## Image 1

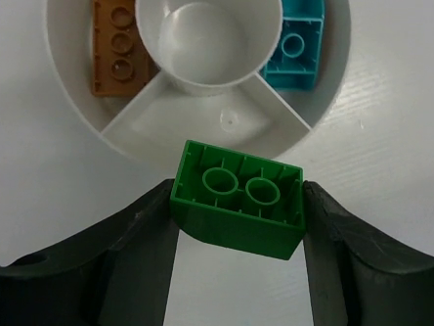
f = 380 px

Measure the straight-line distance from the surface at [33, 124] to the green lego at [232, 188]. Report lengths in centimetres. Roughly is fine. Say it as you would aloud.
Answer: nineteen centimetres
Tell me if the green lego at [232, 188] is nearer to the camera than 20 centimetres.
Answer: yes
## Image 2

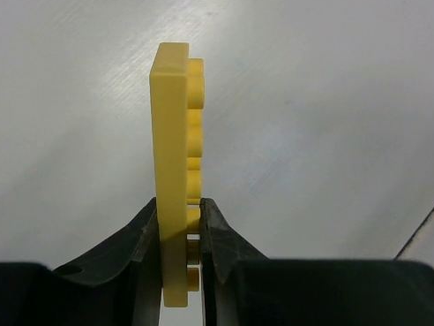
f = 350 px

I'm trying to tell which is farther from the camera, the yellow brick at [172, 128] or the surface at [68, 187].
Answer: the surface at [68, 187]
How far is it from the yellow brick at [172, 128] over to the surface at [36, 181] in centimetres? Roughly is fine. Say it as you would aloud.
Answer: twenty-five centimetres
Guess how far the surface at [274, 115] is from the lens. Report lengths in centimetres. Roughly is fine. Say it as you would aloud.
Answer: thirty-eight centimetres
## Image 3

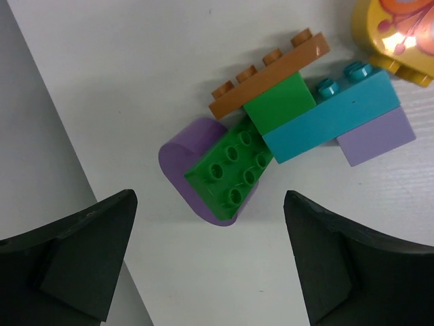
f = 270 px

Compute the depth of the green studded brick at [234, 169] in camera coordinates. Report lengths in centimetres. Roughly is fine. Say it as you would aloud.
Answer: fourteen centimetres
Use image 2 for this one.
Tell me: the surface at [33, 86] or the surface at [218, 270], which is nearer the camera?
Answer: the surface at [218, 270]
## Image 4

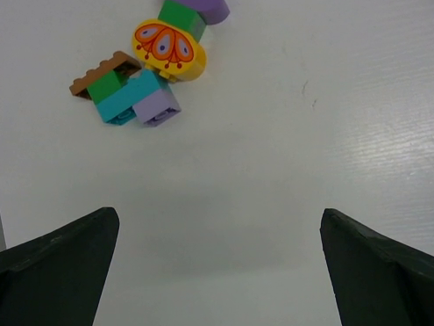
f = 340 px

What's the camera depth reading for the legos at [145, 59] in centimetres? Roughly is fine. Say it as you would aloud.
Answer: thirty-one centimetres
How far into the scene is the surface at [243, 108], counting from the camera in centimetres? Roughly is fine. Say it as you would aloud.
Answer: thirty-two centimetres
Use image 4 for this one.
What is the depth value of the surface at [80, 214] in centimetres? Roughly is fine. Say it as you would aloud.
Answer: thirty-seven centimetres
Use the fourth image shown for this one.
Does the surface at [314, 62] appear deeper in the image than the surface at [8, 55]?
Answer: no
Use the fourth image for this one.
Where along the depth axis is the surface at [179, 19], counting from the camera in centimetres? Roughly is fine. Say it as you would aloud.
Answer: thirty centimetres
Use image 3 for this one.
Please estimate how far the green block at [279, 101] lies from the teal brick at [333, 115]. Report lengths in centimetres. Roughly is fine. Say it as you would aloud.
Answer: three centimetres
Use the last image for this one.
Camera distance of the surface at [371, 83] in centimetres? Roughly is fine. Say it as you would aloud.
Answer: twenty-nine centimetres
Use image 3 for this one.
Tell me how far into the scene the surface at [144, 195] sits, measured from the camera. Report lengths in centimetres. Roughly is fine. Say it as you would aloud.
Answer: twenty-two centimetres
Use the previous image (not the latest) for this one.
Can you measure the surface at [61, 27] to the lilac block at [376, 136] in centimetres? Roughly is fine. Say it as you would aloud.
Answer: twenty centimetres
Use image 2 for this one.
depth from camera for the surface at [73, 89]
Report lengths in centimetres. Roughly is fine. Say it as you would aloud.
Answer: thirty centimetres
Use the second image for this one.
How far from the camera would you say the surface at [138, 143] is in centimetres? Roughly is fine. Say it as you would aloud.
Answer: thirty-three centimetres
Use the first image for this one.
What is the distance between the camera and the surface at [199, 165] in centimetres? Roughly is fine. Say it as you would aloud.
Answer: fourteen centimetres
